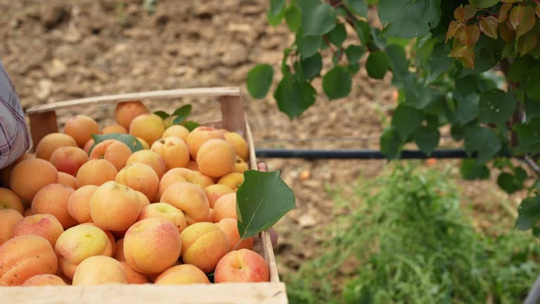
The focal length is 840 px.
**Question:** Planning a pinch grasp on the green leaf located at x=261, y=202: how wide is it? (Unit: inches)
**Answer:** 2.0 inches

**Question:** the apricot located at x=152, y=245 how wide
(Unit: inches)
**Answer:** 1.9 inches

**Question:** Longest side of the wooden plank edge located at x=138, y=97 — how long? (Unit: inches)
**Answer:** 10.5 inches

